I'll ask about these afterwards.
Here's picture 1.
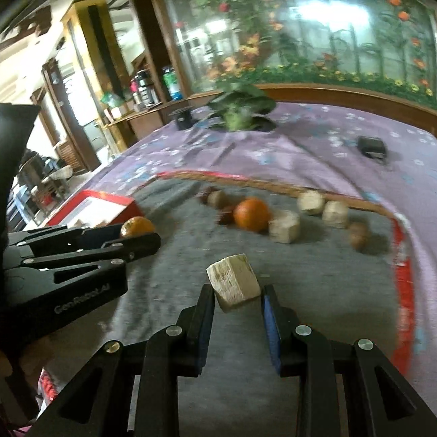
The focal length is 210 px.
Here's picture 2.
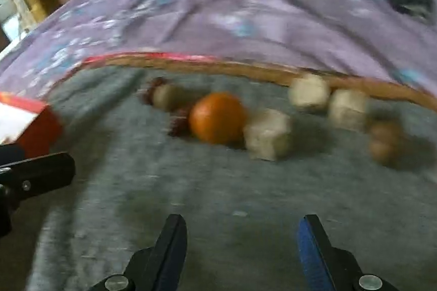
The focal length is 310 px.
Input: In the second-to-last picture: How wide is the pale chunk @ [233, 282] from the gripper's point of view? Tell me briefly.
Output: The width of the pale chunk @ [233, 282] is 2.4 centimeters.
